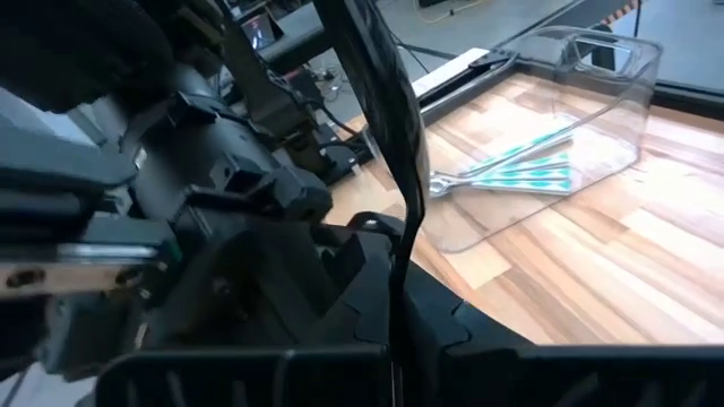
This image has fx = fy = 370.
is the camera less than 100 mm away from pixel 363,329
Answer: Yes.
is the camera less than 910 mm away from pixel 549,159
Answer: Yes.
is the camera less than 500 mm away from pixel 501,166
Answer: Yes.
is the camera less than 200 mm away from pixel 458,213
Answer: No.
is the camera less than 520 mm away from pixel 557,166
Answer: Yes.
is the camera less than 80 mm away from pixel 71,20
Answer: No.
